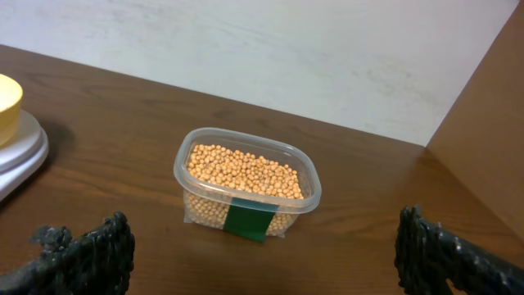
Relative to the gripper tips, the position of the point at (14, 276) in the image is lower.
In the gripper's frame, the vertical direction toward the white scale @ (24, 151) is down.
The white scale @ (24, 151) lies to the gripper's left.
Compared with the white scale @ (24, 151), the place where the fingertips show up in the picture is lower.
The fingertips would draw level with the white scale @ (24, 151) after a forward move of 0.162 metres.
